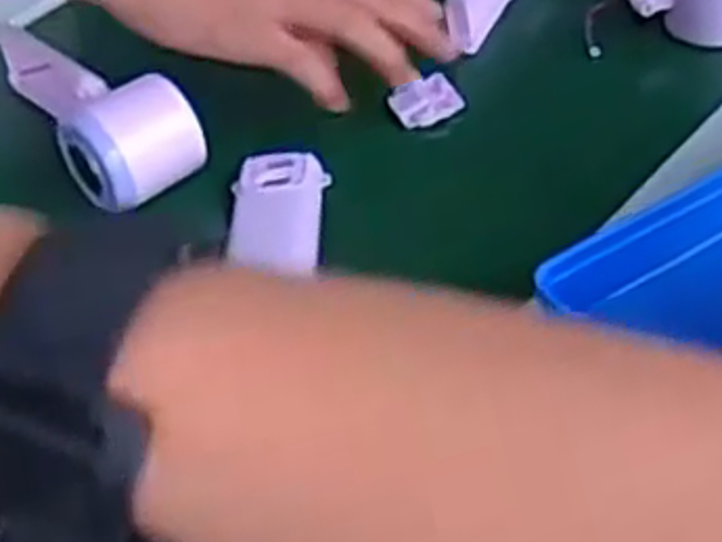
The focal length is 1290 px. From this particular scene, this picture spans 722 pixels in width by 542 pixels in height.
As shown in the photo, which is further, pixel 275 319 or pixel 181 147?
pixel 181 147

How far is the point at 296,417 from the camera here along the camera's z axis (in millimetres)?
205

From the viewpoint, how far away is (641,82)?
72.9cm

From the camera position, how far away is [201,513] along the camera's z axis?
0.208 metres

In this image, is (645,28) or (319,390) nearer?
(319,390)

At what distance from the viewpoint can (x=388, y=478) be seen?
0.204 meters

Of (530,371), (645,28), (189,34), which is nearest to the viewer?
(530,371)

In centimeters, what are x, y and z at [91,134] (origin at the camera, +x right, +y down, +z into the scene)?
(-13.2, -6.7, 63.6)

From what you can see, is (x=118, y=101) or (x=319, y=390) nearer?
(x=319, y=390)

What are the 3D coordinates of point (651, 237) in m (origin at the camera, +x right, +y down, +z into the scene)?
(0.132, -0.015, 0.578)

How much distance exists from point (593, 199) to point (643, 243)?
0.565ft

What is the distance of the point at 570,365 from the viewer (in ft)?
0.654

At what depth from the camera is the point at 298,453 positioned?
0.674 ft

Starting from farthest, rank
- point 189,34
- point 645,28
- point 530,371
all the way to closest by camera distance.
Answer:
point 645,28 → point 189,34 → point 530,371

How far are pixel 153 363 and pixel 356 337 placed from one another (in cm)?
3.2

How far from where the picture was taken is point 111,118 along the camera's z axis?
0.639 m

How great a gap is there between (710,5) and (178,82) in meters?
0.294

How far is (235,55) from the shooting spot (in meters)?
0.642

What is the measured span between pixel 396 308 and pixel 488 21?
0.563 metres

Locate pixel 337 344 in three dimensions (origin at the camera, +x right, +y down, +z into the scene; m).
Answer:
(-0.004, 0.012, 0.205)

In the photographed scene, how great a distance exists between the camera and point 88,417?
20.4 cm

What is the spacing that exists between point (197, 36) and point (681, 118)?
0.918 feet
